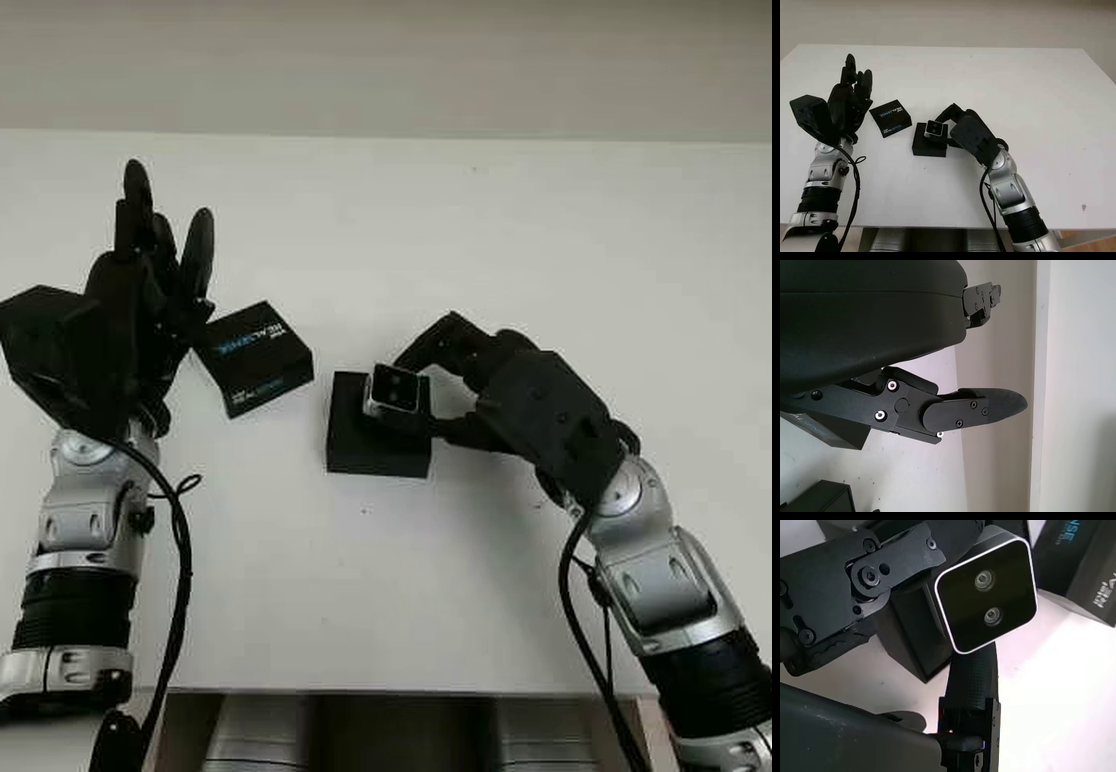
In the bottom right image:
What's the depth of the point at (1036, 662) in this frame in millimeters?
about 332 mm

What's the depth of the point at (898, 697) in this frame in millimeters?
about 238 mm

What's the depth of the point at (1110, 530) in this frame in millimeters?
about 244 mm

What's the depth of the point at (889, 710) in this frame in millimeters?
about 238 mm

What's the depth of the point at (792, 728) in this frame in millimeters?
about 60 mm

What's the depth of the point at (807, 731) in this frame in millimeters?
about 62 mm

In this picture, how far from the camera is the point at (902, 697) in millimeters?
about 240 mm

